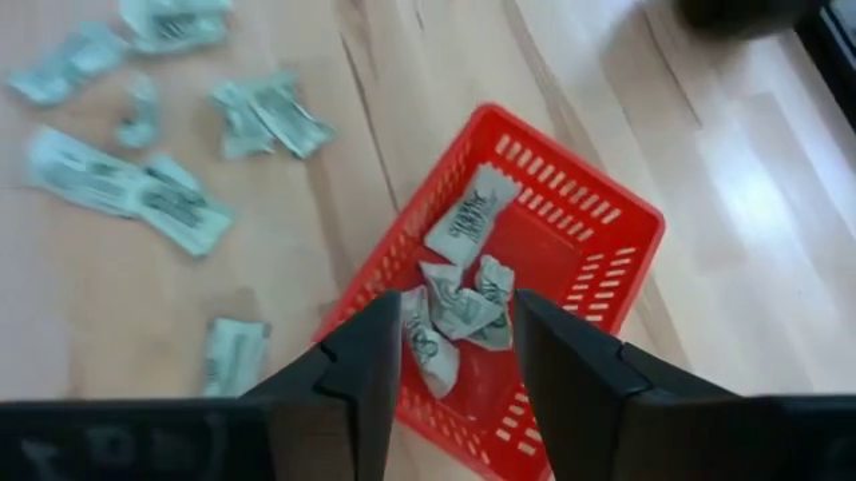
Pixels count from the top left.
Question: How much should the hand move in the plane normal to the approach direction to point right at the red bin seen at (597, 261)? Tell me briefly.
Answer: You'd move 9 centimeters right and 5 centimeters down.

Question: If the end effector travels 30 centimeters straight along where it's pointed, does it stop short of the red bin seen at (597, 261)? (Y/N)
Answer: N.

